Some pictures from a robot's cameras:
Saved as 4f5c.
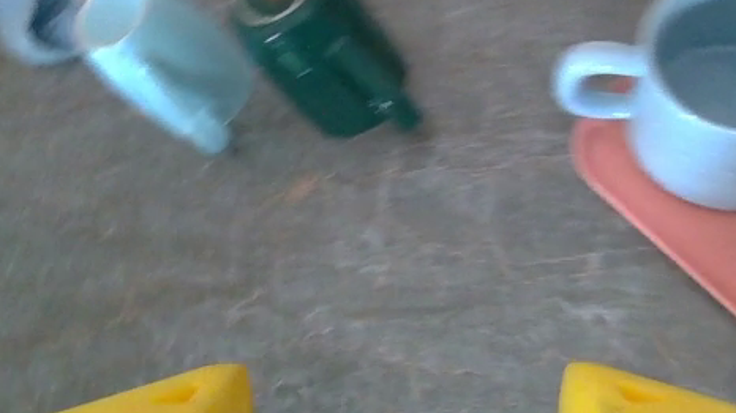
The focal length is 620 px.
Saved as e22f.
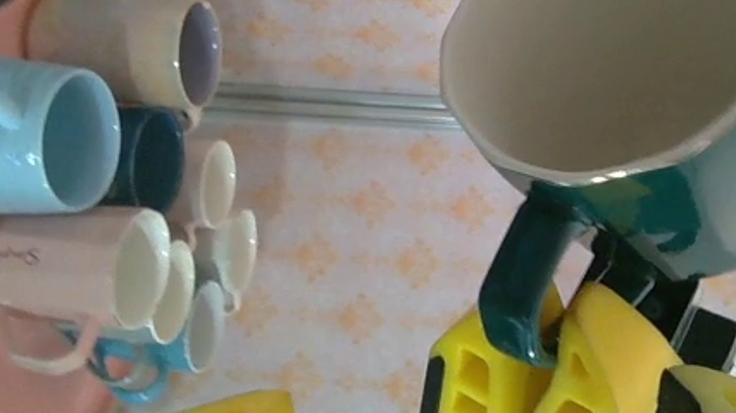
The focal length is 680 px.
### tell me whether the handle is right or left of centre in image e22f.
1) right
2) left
1)

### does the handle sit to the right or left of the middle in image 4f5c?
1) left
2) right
2)

